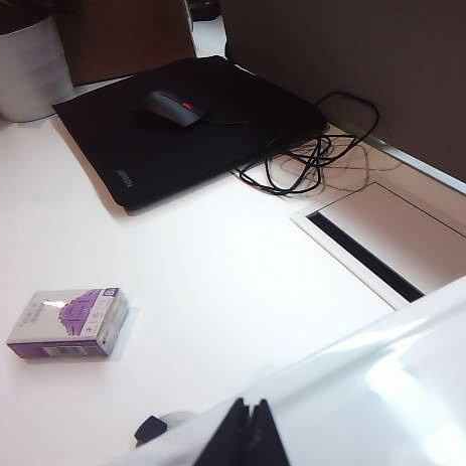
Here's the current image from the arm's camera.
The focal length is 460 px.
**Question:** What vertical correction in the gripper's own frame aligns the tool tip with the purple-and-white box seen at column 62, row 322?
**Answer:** For the arm to point straight at the purple-and-white box seen at column 62, row 322, its up/down shift in the gripper frame is 15.9 cm down.

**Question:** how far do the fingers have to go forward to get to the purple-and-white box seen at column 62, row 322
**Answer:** The purple-and-white box seen at column 62, row 322 lies ahead of the gripper tips, along the gripper axis, by 20.5 cm.

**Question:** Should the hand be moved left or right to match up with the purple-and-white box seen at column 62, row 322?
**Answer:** Relative to my fingers, the purple-and-white box seen at column 62, row 322 is on my left.

